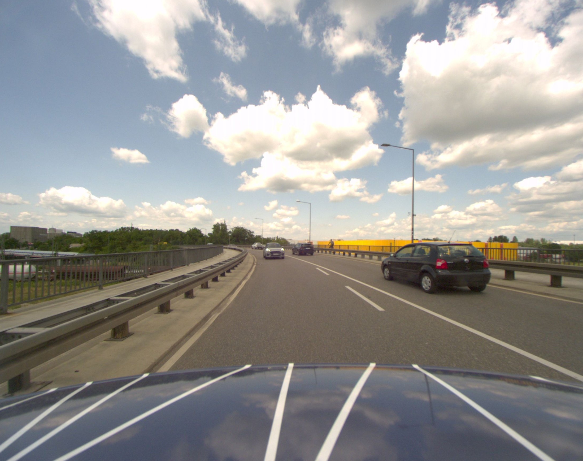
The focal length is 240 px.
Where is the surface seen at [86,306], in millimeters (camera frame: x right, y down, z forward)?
(-4844, 1800, 5603)

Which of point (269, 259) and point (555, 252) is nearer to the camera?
point (555, 252)

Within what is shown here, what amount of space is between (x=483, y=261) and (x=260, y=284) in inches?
286

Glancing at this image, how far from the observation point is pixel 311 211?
43904 mm

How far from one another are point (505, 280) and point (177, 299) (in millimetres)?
7041

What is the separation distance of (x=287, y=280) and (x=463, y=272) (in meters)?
6.75

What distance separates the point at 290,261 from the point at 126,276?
12.9 m

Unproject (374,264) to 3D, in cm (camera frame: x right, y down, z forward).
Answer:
(555, 226, 1608)

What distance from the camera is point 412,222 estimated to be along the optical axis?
59.9 ft

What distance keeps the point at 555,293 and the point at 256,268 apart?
12749 mm

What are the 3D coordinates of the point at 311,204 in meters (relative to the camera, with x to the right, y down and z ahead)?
(3.59, -4.62, 43.83)

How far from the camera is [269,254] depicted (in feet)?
71.5

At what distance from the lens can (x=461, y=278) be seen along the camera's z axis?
17.8ft

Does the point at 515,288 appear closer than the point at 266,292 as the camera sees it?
Yes

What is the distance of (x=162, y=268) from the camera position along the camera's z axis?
34.5ft

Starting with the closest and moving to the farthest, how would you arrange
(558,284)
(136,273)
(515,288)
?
1. (515,288)
2. (558,284)
3. (136,273)

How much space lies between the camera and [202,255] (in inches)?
671

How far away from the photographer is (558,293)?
6.51 meters

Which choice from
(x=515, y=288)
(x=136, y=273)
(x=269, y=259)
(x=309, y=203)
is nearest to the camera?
(x=515, y=288)

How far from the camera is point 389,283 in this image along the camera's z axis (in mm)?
9248

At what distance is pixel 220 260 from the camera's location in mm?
19728

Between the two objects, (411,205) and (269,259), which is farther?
(269,259)

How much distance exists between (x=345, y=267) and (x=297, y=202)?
29.7 meters
